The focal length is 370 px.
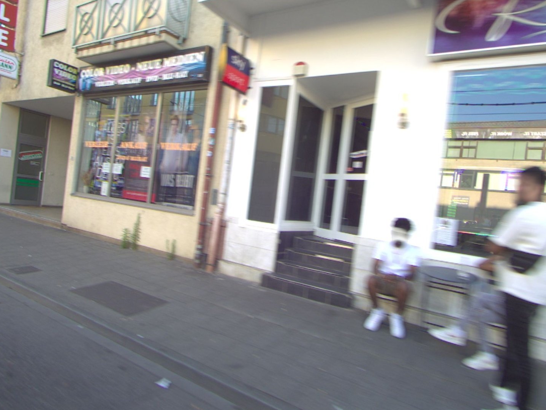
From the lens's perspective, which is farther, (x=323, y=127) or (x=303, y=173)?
(x=323, y=127)

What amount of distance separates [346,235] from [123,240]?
461 centimetres

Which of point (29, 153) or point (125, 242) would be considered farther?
point (29, 153)

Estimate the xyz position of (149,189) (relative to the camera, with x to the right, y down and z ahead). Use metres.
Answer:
(-2.68, -0.33, 8.05)

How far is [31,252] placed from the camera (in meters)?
6.85

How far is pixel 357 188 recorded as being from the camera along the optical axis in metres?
6.96

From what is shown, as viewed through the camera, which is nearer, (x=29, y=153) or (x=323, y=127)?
(x=323, y=127)

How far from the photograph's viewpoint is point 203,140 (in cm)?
688

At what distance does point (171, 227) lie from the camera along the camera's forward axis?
23.2 ft

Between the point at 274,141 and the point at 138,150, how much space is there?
11.5 ft

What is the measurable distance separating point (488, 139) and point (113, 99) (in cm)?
875

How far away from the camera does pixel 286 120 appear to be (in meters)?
5.84

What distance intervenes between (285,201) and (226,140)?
1.51 m

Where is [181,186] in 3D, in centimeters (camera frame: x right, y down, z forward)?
(-185, -35, 749)

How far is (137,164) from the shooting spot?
328 inches

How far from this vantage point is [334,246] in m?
6.35

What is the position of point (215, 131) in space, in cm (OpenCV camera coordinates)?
(-99, -122, 646)

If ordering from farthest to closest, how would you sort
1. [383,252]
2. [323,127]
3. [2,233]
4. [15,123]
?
1. [15,123]
2. [2,233]
3. [323,127]
4. [383,252]

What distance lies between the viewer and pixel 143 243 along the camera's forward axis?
24.6ft

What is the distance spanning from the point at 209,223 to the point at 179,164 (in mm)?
1742

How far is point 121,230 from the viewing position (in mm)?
7874

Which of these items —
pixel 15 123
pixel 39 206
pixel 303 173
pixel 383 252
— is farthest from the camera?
pixel 39 206

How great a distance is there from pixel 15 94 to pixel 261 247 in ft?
31.3
